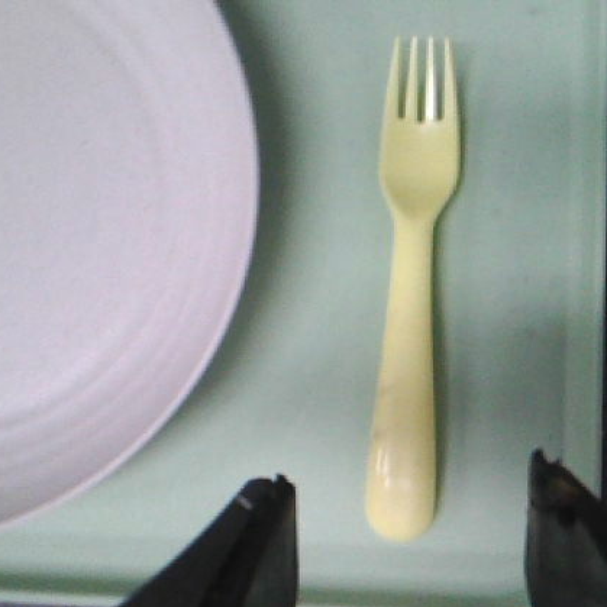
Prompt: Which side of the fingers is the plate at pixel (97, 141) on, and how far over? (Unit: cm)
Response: Close to 10.3 centimeters left.

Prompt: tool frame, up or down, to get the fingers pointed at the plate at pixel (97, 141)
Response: Move the gripper up.

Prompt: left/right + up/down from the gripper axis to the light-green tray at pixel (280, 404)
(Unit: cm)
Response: Move 4.2 centimeters left and 3.5 centimeters down.

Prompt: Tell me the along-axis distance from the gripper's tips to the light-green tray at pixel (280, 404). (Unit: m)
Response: 0.115 meters from the fingertips.

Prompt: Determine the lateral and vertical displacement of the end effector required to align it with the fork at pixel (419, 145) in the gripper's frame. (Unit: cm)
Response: Move 0.4 centimeters right and 4.6 centimeters up.

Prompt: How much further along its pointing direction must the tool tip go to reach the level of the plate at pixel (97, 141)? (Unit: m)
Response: Roughly 0.148 meters.

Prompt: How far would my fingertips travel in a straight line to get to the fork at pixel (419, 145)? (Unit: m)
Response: approx 0.147 meters

